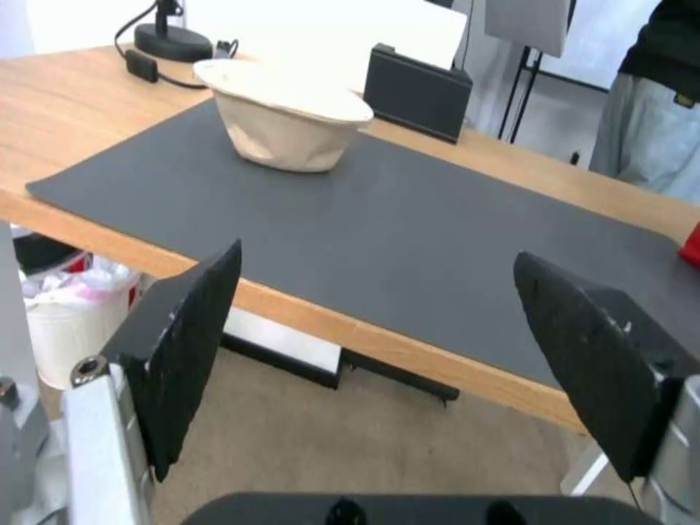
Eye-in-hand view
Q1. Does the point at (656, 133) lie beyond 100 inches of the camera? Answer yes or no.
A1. no

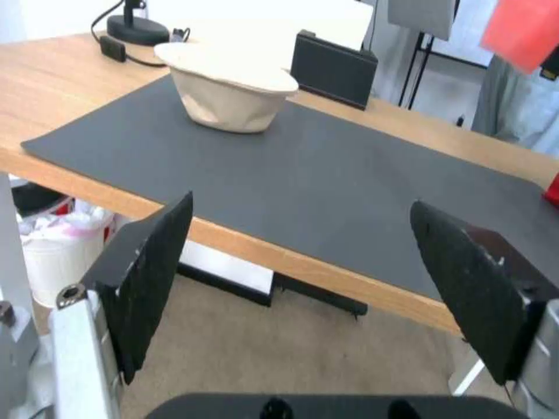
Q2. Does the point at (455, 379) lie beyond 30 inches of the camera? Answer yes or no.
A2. yes

